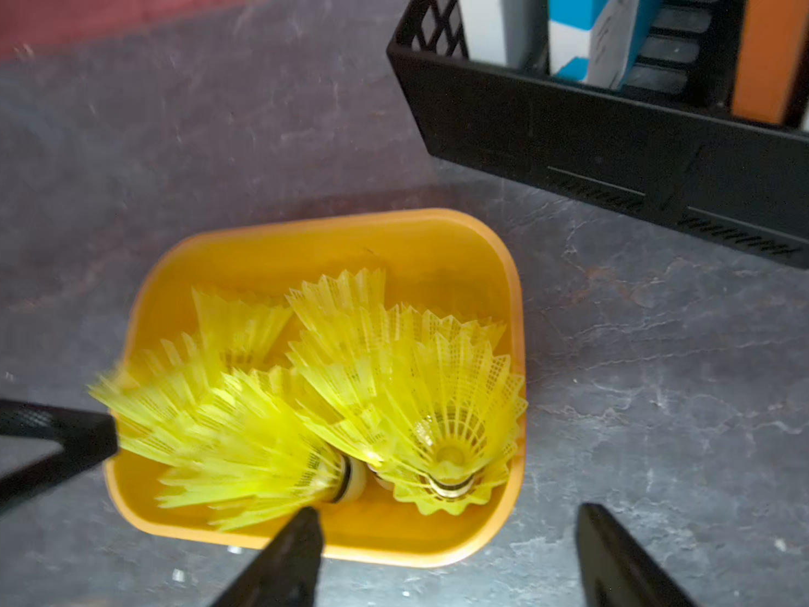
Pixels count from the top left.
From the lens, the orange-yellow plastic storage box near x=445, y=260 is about 23.4 centimeters away.
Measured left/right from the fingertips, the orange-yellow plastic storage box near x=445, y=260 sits 0.3 centimeters left.
